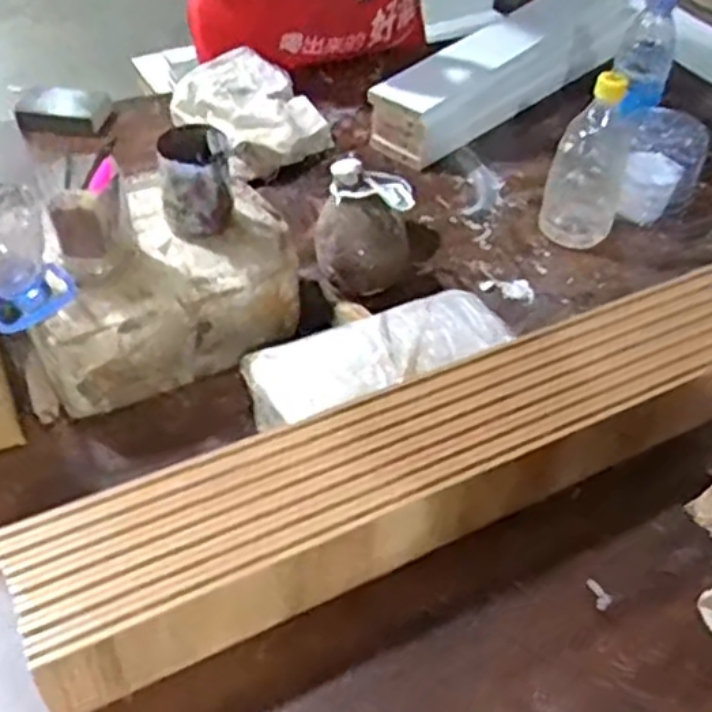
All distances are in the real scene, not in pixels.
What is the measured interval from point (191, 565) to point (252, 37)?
2.755 feet

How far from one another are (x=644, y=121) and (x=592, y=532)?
0.455 meters

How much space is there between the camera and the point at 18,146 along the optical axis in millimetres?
1050

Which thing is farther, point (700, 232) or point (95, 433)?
point (700, 232)

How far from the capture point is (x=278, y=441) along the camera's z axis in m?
0.639

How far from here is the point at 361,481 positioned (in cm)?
60.9

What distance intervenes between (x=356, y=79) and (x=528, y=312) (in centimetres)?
52.0

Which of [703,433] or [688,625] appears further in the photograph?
[703,433]

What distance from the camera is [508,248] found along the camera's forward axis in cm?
92.1

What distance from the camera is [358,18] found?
3.985 feet

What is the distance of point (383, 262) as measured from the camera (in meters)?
0.836

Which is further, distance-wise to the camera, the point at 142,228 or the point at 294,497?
the point at 142,228

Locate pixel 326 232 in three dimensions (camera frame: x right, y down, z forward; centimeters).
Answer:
(-2.9, -11.9, 83.5)

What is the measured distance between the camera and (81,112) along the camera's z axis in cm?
105.8

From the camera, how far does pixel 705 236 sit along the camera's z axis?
0.922 metres

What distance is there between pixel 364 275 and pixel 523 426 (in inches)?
10.41

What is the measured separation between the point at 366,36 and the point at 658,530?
33.26 inches

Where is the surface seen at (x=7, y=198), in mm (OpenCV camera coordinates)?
(-270, -123, 685)

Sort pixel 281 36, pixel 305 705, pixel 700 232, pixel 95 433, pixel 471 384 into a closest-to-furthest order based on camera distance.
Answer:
pixel 305 705
pixel 471 384
pixel 95 433
pixel 700 232
pixel 281 36

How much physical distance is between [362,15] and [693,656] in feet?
3.109

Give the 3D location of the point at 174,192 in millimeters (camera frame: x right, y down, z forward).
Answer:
(-152, -138, 738)

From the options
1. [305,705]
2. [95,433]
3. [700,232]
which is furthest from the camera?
[700,232]

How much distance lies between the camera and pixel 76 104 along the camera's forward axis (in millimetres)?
1057
